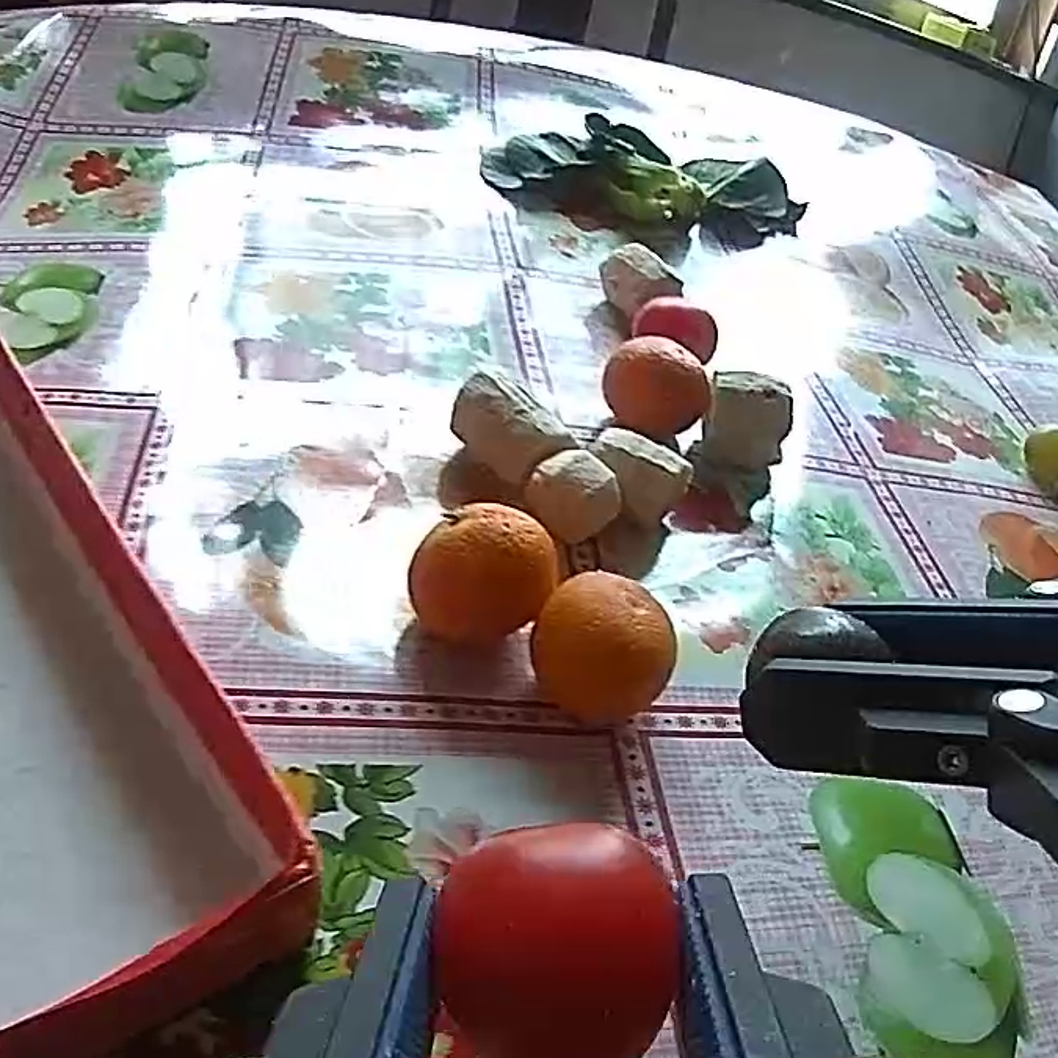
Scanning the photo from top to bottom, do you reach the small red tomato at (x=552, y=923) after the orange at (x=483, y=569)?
yes
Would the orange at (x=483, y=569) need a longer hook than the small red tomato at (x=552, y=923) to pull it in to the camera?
yes
